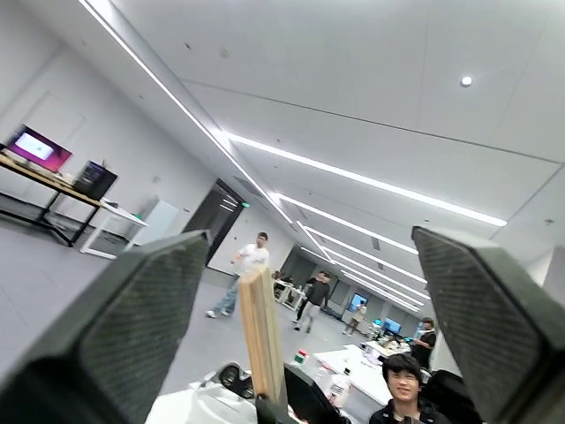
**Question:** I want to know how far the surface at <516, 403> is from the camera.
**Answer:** 5.1 cm

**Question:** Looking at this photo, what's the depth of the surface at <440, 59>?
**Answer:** 176.2 cm

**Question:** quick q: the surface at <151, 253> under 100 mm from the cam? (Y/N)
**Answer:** Y

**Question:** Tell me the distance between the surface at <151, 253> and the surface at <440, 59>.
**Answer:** 225.1 cm

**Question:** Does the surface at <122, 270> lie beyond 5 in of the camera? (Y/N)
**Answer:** N

